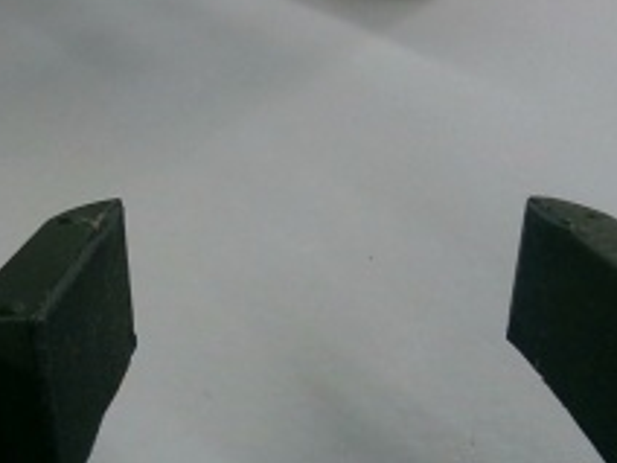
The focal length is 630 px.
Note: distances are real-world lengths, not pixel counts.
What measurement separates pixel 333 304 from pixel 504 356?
0.046 metres

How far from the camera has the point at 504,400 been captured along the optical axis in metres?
0.153

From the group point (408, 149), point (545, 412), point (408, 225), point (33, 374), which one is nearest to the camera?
point (33, 374)

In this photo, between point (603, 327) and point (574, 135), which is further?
point (574, 135)

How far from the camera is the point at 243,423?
155 millimetres

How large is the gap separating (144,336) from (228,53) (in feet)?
0.423

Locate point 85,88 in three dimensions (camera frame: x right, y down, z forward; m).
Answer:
(-0.088, -0.056, 0.248)

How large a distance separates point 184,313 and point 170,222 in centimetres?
3.5

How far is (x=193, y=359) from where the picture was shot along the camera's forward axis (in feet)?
0.549

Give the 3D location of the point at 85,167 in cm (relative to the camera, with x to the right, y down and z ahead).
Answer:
(-7.8, -2.2, 21.8)

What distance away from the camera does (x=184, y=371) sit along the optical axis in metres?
0.165

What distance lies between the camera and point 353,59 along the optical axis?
9.58 inches

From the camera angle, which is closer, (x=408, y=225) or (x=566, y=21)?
(x=408, y=225)

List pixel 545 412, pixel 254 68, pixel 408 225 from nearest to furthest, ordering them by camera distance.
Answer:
pixel 545 412, pixel 408 225, pixel 254 68

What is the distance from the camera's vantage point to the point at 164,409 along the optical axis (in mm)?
159

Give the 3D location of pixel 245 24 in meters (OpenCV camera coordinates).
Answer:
(-0.026, -0.086, 0.265)

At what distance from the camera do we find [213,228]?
196 millimetres

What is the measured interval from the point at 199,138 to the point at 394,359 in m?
0.108

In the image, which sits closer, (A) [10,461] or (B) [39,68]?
(A) [10,461]

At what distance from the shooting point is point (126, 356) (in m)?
0.101

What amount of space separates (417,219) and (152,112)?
4.25 inches

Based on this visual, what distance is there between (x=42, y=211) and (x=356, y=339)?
0.376ft

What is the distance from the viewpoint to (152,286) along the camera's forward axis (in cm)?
18.4
